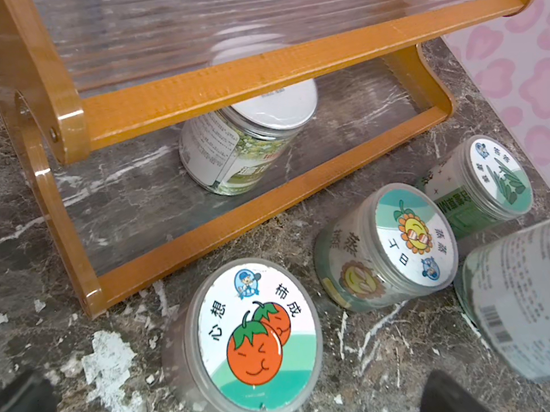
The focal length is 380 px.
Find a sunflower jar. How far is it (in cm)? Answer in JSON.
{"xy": [387, 251], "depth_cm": 28.2}
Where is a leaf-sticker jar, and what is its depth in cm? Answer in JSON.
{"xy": [478, 187], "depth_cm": 36.2}
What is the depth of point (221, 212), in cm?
34.0
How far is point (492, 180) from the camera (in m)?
0.368
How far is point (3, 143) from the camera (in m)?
0.305
